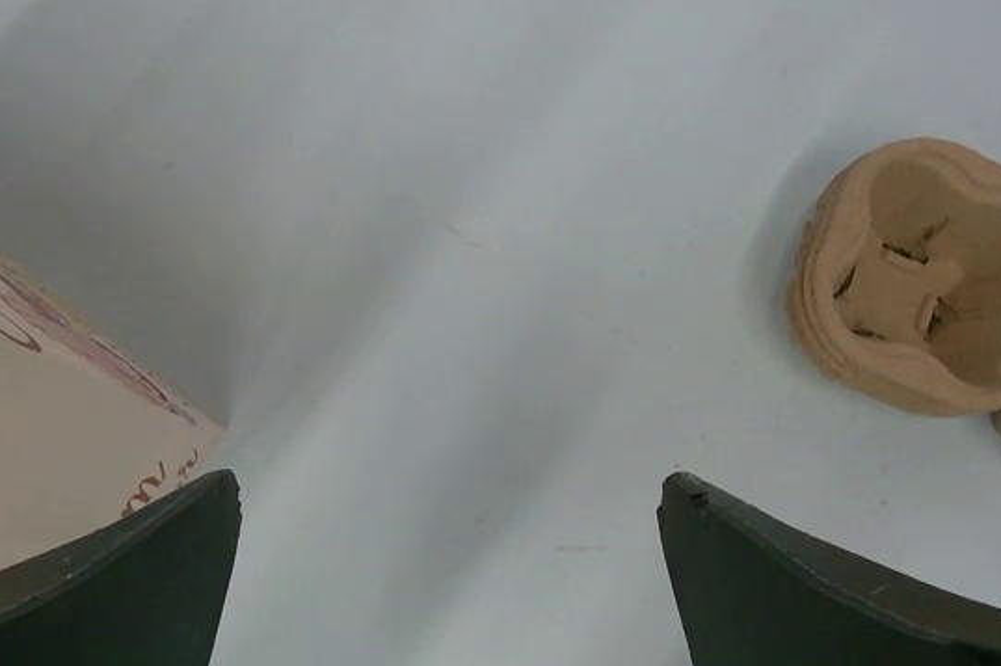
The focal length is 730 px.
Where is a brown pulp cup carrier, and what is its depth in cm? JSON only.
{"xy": [914, 296], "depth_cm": 32.9}
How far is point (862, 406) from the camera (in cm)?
34.5
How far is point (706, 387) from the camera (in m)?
0.344
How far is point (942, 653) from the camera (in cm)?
6.4
